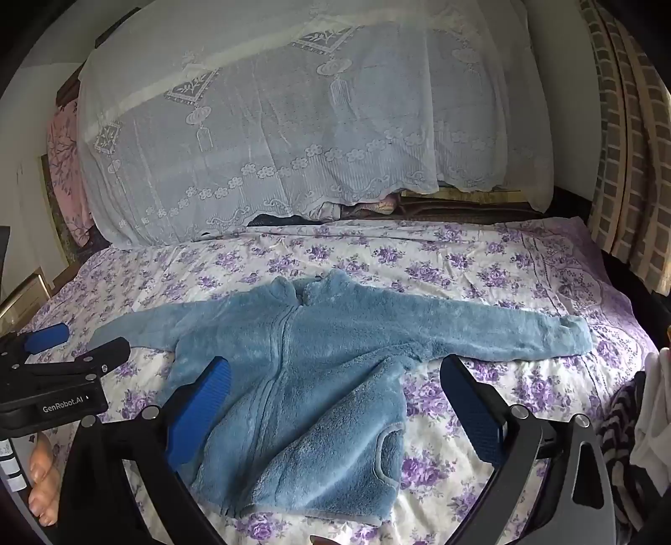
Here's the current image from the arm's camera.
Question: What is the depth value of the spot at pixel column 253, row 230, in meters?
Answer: 0.724m

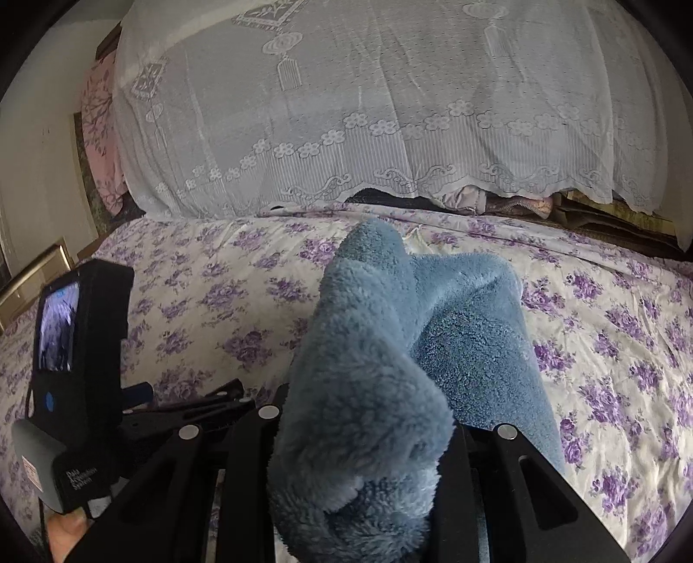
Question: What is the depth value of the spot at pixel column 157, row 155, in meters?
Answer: 0.585m

